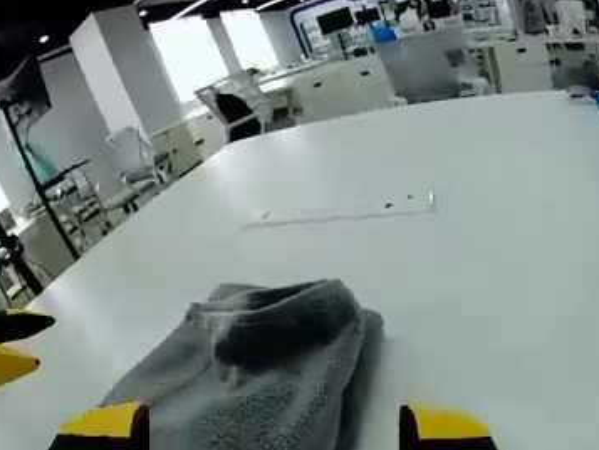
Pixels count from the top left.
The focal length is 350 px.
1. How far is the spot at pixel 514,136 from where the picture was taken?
about 54.1 centimeters
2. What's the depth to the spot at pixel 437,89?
about 209.5 centimeters
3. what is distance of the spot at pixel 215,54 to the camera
about 566.8 centimeters
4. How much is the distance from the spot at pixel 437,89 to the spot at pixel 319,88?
about 98.9 centimeters
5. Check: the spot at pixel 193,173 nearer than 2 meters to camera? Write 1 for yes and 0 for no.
1
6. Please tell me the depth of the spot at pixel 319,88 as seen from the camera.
about 272.1 centimeters
